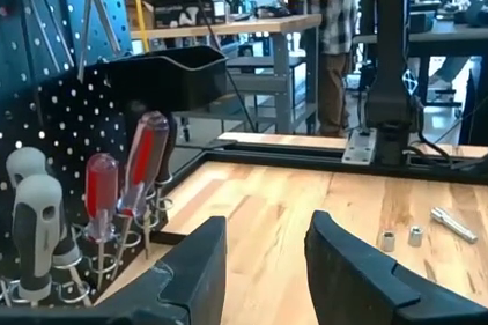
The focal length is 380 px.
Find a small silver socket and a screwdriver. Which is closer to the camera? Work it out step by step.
Small silver socket: at (415, 231), depth ~ 48.6 cm
Screwdriver: at (36, 226), depth ~ 22.6 cm
Comparison: 22.6 < 48.6
Closer to the camera: screwdriver
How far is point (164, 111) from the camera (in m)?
0.368
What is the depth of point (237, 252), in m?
0.500
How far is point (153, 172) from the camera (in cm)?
35.2
